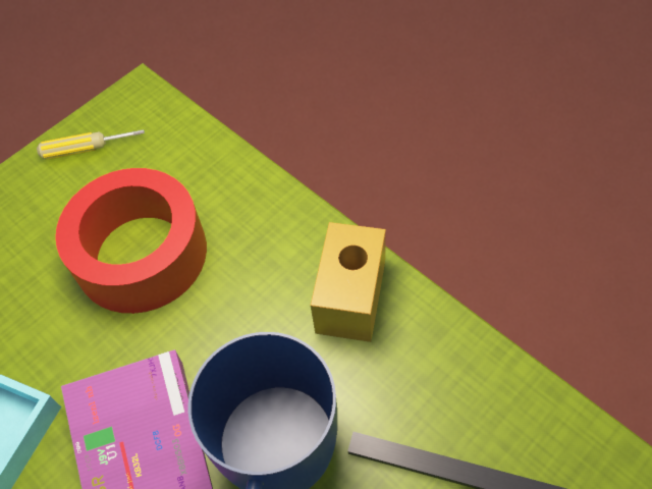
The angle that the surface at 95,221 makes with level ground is 90°.
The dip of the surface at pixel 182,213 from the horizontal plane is 0°.
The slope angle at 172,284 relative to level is 90°.
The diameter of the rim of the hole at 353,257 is 2.3 centimeters.
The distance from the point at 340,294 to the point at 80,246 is 21.2 centimeters.
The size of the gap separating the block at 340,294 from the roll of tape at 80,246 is 10.6 centimeters.
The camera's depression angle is 58°.
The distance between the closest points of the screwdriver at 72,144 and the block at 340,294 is 22.2 centimeters.
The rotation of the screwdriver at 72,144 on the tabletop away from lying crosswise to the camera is 11°.
